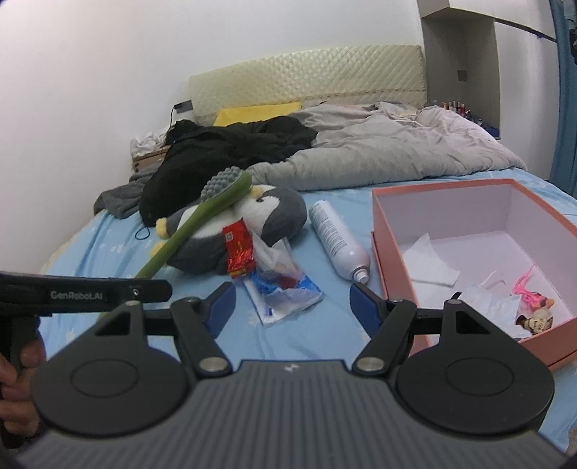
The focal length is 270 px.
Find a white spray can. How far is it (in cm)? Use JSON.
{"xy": [339, 242], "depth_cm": 43.9}
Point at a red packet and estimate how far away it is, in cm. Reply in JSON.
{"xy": [240, 253], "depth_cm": 45.9}
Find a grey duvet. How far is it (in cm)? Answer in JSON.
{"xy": [379, 155], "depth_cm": 68.1}
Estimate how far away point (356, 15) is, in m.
1.51
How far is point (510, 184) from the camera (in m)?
0.39
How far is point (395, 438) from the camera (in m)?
0.03
